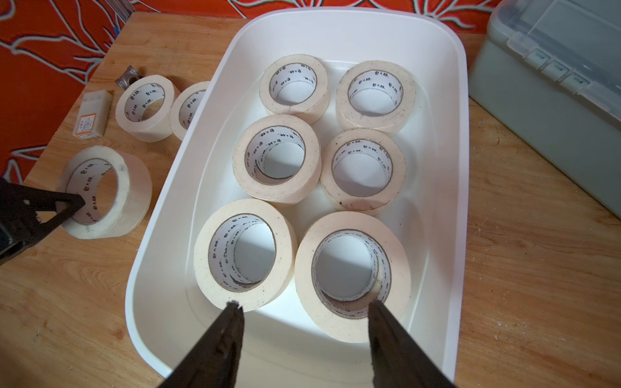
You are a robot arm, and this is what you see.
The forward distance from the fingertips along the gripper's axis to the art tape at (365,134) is 25.0cm.
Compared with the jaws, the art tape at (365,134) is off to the right.
